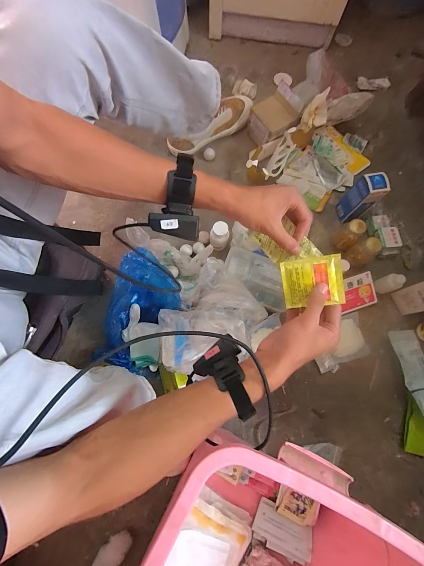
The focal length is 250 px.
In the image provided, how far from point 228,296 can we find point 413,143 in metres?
0.740

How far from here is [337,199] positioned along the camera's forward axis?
2.340 feet

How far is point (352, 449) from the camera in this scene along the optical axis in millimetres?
546

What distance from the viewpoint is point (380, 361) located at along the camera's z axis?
0.602 metres

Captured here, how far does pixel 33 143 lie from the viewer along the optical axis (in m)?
0.268

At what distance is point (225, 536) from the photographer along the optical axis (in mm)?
438

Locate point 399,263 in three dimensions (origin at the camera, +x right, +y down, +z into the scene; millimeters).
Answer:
(488, -50, 658)

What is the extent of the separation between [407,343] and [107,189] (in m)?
0.698

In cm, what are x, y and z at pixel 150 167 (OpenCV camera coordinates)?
(-7.4, -14.0, 31.3)

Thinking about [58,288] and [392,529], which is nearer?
[392,529]

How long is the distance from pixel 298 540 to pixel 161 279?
1.814ft

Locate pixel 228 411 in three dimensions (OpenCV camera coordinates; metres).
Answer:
(0.020, 0.149, 0.292)

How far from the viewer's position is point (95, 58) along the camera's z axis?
33.3 cm

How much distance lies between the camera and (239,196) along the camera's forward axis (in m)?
0.335

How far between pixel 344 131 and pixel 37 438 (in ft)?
3.207

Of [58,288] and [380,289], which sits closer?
[58,288]

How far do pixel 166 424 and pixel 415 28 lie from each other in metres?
1.380

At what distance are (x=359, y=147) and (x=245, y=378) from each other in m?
0.783

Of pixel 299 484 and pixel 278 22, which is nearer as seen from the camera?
pixel 299 484

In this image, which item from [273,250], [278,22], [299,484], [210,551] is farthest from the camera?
[278,22]

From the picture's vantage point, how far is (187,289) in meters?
0.582

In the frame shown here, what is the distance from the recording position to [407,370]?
556mm

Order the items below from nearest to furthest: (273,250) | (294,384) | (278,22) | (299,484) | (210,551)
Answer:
1. (299,484)
2. (273,250)
3. (210,551)
4. (294,384)
5. (278,22)
